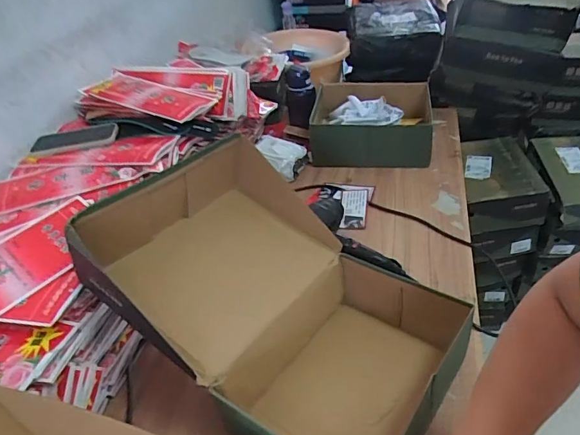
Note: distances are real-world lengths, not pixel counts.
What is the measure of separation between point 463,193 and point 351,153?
0.336m

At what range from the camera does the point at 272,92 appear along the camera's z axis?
4.603ft

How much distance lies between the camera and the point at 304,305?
2.467 ft

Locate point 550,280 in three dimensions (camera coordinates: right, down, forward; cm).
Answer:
(24.1, 5.8, 38.1)

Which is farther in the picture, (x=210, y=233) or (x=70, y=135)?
(x=70, y=135)

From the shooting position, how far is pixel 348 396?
2.273 ft

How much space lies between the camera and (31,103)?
0.987 metres

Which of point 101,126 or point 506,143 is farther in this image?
point 506,143

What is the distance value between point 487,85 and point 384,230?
0.704 m

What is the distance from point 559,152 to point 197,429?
4.214 feet

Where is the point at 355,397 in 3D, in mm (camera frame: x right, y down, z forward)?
(106, 283, 689)

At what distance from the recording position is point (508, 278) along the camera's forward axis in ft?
4.636

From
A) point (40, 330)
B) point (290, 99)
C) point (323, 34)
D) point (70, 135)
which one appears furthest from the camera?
point (323, 34)

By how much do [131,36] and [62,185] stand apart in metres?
0.720

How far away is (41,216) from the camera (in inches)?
31.32

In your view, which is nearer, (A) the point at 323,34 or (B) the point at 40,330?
(B) the point at 40,330

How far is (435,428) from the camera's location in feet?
2.080

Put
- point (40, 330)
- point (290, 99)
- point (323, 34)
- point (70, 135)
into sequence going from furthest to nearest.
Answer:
1. point (323, 34)
2. point (290, 99)
3. point (70, 135)
4. point (40, 330)

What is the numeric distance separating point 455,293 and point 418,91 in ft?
2.412

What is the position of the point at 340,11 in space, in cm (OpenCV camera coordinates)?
(27.4, -107.5, 233.0)

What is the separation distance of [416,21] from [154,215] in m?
1.426

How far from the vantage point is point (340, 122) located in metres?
1.175

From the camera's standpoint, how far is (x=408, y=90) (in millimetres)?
1324
